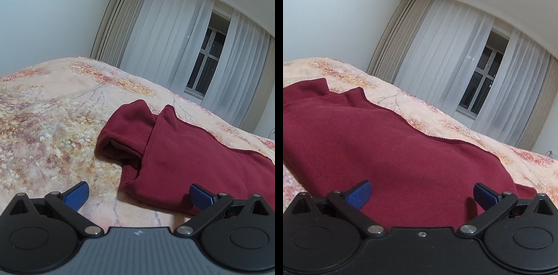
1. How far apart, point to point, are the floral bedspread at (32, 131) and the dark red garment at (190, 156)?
They're about 21.9 centimetres apart.
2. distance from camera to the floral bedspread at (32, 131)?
That's 14.6 centimetres.
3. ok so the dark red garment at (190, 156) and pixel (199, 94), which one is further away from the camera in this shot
It would be pixel (199, 94).
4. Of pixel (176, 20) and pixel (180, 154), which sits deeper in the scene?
The farther one is pixel (176, 20).
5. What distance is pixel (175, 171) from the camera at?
About 18.6 centimetres from the camera.
